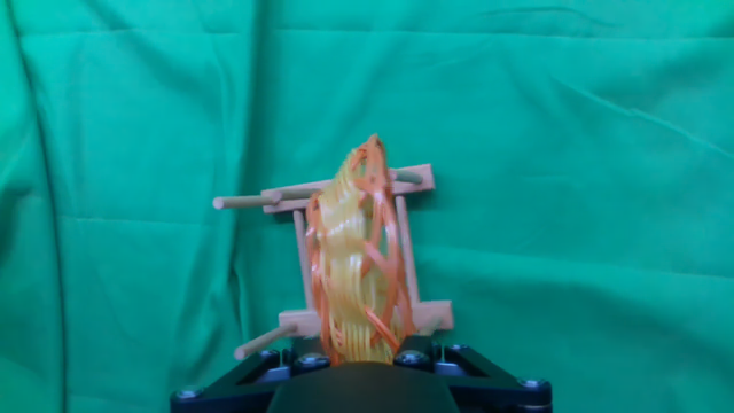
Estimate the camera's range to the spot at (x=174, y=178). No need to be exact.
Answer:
That's 48 cm.
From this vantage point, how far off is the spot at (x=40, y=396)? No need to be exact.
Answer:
Maybe 50 cm.
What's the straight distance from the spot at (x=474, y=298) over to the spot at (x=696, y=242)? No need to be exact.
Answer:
Around 18 cm.
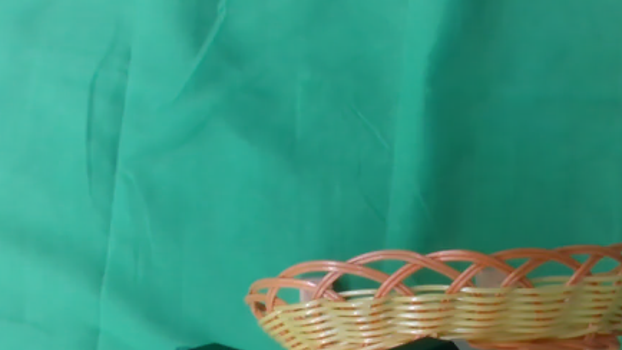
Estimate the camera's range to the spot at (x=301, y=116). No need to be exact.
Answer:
That's 44 cm.
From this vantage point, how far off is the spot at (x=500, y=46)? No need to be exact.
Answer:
Maybe 44 cm.
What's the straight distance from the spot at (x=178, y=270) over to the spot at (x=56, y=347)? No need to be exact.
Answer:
Around 9 cm.
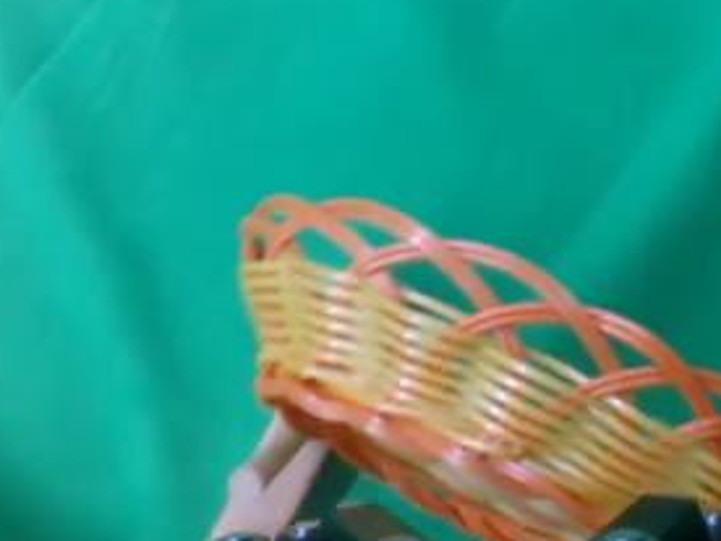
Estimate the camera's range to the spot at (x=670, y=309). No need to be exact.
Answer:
That's 41 cm.
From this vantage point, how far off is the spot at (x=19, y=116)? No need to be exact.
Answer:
Maybe 43 cm.
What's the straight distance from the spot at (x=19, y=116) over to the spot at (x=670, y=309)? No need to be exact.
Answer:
Around 24 cm.
